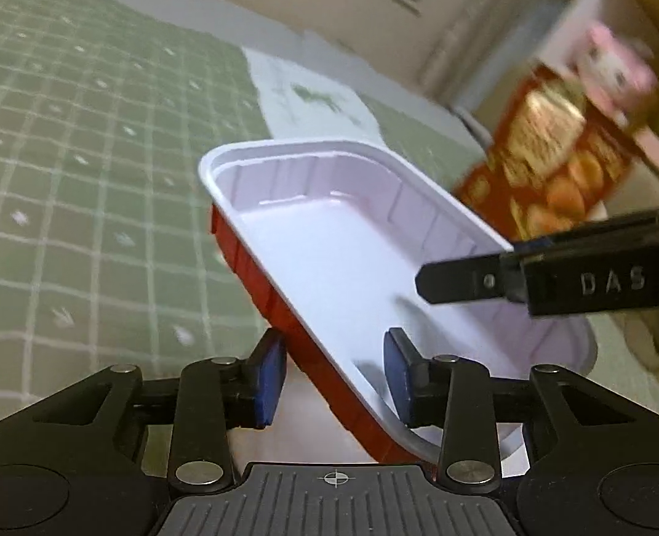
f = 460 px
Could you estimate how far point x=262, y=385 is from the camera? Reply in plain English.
From the lens, point x=262, y=385 is about 10.3 cm away.
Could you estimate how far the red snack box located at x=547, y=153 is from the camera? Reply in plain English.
From the lens, the red snack box located at x=547, y=153 is about 78.9 cm away.
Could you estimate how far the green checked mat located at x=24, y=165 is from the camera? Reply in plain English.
From the lens, the green checked mat located at x=24, y=165 is about 37.4 cm away.
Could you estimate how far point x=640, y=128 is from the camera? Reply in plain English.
From the lens, point x=640, y=128 is about 141.0 cm away.
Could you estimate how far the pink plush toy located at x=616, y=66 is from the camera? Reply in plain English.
From the lens, the pink plush toy located at x=616, y=66 is about 131.7 cm away.
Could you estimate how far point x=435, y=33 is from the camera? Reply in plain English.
From the lens, point x=435, y=33 is about 217.2 cm away.
